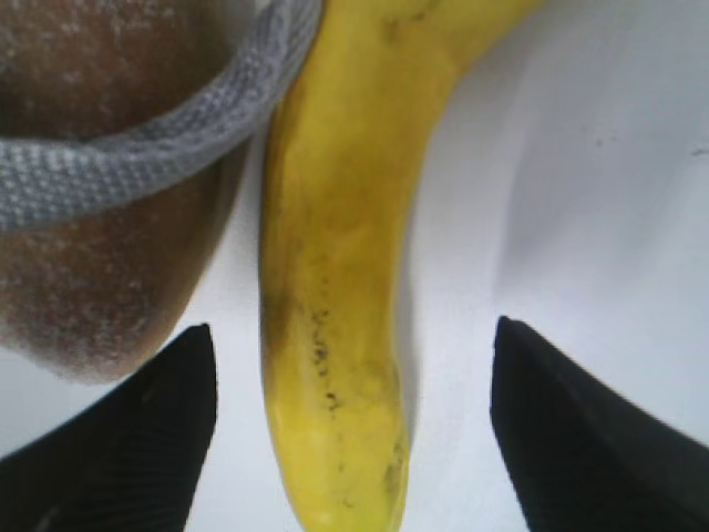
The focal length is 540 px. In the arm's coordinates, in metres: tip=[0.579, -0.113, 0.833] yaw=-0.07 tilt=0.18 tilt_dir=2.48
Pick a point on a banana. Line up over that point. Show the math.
Banana: pixel (334, 278)
Going straight down, the gripper lands at: (353, 352)
Error right in the image ≈ -0.004 m
Error up in the image ≈ 0.018 m
Image right, in the arm's axes = (cos(yaw), sin(yaw)) = (cos(-0.07), sin(-0.07)) = (0.998, -0.070)
Image up, in the arm's axes = (-sin(yaw), cos(yaw)) = (0.070, 0.998)
Move = error right × image right + error up × image up = -0.004 × (0.998, -0.070) + 0.018 × (0.070, 0.998) = (-0.003, 0.018) m
Goal = tip + move = (0.579, -0.113) + (-0.003, 0.018) = (0.576, -0.095) m
Distance to move = √((-0.003)² + 0.018²) = 0.018 m
Lined up to begin with (within 0.02 m)? 0.018 < 0.02, so yes
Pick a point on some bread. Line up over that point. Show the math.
Bread: pixel (101, 245)
Going straight down, the gripper lands at: (353, 352)
Error right in the image ≈ -0.042 m
Error up in the image ≈ 0.031 m
Image right, in the arm's axes = (cos(yaw), sin(yaw)) = (cos(-0.07), sin(-0.07)) = (0.998, -0.070)
Image up, in the arm's axes = (-sin(yaw), cos(yaw)) = (0.070, 0.998)
Move = error right × image right + error up × image up = -0.042 × (0.998, -0.070) + 0.031 × (0.070, 0.998) = (-0.040, 0.034) m
Goal = tip + move = (0.579, -0.113) + (-0.040, 0.034) = (0.539, -0.079) m
Distance to move = √((-0.040)² + 0.034²) = 0.052 m
Lined up to begin with (within 0.02 m)? 0.052 ≥ 0.02, so no
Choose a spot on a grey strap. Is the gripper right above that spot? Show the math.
Grey strap: pixel (156, 150)
Going straight down, the gripper lands at: (353, 352)
Error right in the image ≈ -0.024 m
Error up in the image ≈ 0.050 m
Image right, in the arm's axes = (cos(yaw), sin(yaw)) = (cos(-0.07), sin(-0.07)) = (0.998, -0.070)
Image up, in the arm's axes = (-sin(yaw), cos(yaw)) = (0.070, 0.998)
Move = error right × image right + error up × image up = -0.024 × (0.998, -0.070) + 0.050 × (0.070, 0.998) = (-0.020, 0.052) m
Goal = tip + move = (0.579, -0.113) + (-0.020, 0.052) = (0.559, -0.061) m
Distance to move = √((-0.020)² + 0.052²) = 0.056 m
Lined up (within 0.02 m)? 0.056 ≥ 0.02, so no
